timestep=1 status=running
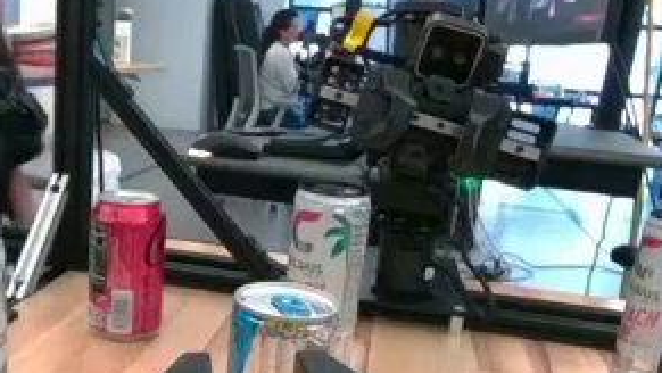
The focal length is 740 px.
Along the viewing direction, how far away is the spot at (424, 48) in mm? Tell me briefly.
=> It's 616 mm away.
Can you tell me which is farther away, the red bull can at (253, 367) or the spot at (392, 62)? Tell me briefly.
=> The spot at (392, 62) is more distant.
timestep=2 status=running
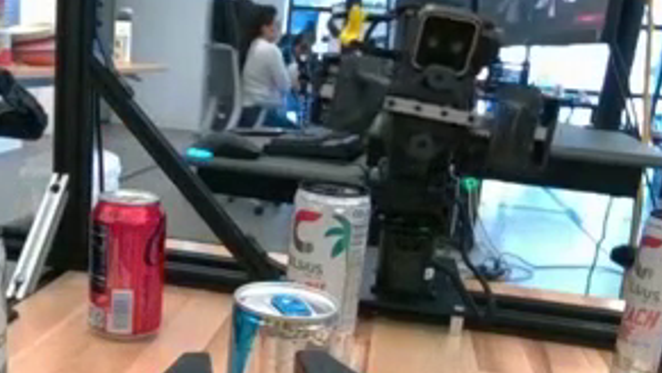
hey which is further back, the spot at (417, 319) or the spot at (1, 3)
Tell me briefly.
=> The spot at (1, 3).
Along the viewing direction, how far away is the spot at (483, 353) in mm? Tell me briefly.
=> 697 mm, roughly.
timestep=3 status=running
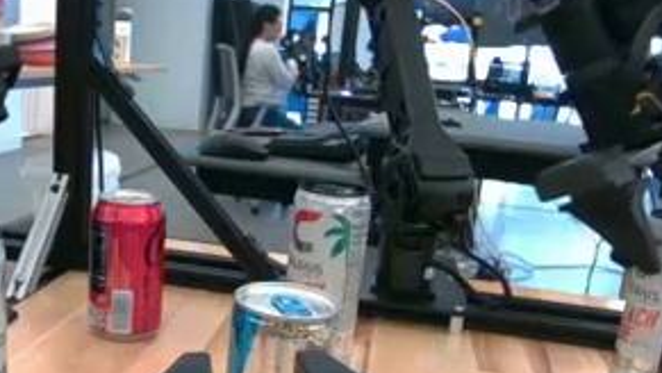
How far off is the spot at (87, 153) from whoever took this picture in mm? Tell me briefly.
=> Roughly 746 mm from the viewpoint.
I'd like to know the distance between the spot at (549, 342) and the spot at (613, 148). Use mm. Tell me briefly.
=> 258 mm or so.
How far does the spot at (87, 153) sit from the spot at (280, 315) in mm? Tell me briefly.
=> Roughly 477 mm.
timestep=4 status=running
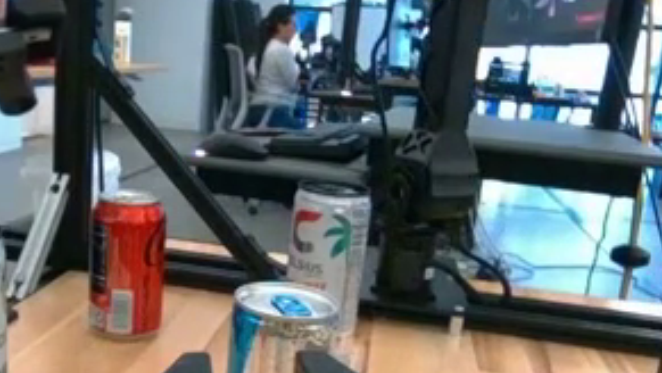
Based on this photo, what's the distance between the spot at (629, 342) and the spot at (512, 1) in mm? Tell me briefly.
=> Approximately 763 mm.
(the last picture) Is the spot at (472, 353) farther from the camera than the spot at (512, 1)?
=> No
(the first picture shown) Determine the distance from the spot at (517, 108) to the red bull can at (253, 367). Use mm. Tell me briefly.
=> Close to 347 mm.
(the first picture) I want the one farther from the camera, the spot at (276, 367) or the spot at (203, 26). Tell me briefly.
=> The spot at (203, 26), by depth.
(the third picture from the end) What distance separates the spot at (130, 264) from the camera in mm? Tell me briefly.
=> Looks like 582 mm.
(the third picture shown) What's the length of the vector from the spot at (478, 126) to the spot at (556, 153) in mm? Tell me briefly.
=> approx 170 mm
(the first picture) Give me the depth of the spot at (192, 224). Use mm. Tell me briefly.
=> 869 mm.
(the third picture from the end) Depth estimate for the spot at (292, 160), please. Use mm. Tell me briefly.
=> It's roughly 1222 mm from the lens.
